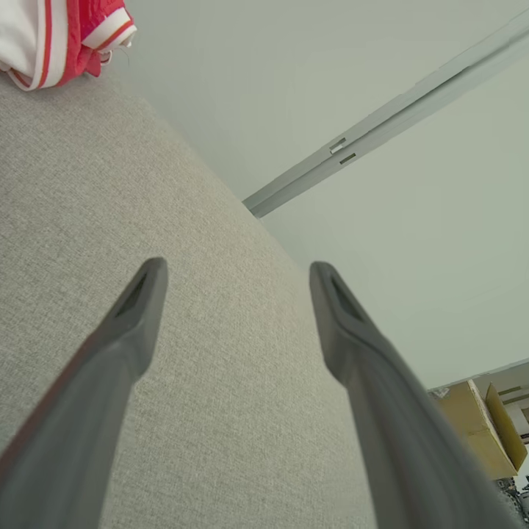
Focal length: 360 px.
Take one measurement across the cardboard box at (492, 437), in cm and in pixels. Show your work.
True size ~ 35.3 cm
Endpoints: (458, 384), (516, 474)
Size in pixels = sqrt((516 - 458)**2 + (474 - 384)**2) = 107 px
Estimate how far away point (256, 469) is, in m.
0.233
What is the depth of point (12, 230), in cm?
17.5
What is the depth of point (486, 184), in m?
0.705
